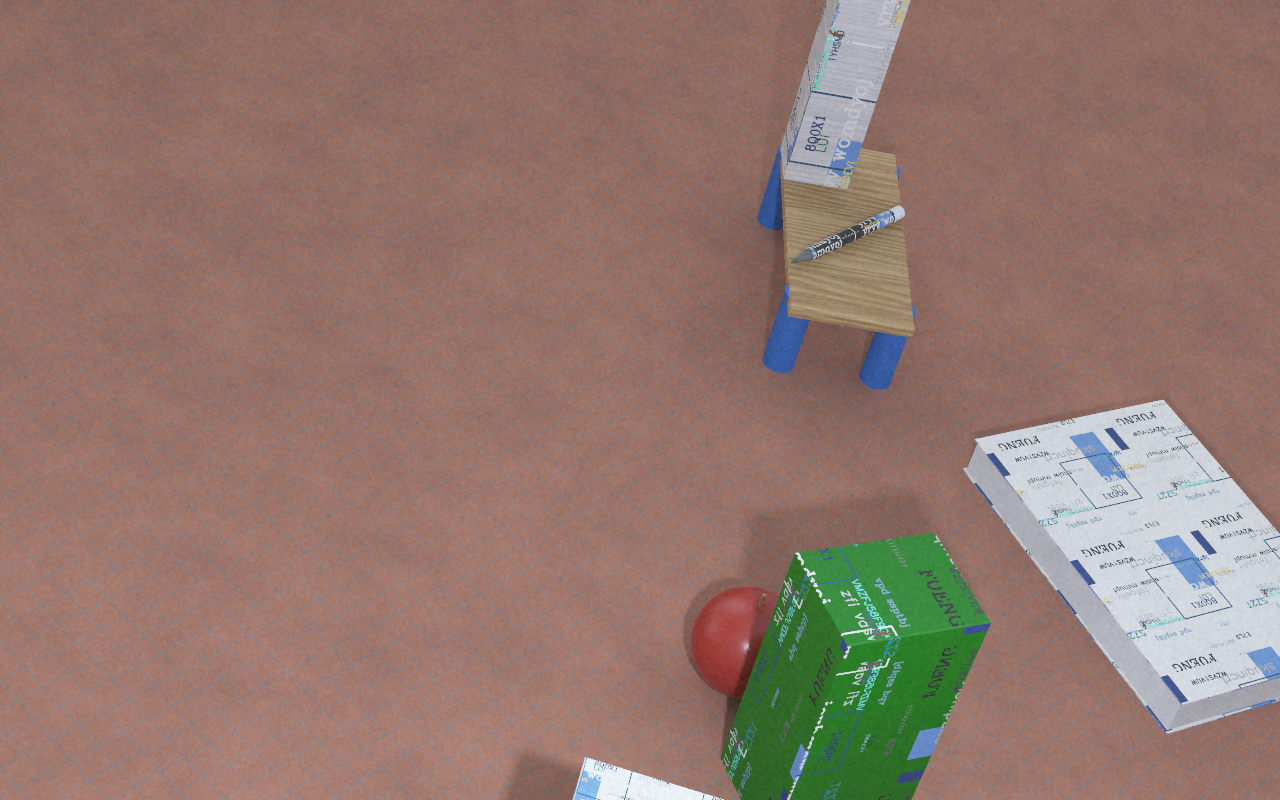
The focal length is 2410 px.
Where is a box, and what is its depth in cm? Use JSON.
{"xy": [855, 673], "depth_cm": 119.1}
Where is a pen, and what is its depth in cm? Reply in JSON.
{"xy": [850, 234], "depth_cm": 158.6}
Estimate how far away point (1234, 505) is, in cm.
153.0
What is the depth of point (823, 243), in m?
1.571
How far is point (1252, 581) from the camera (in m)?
1.480
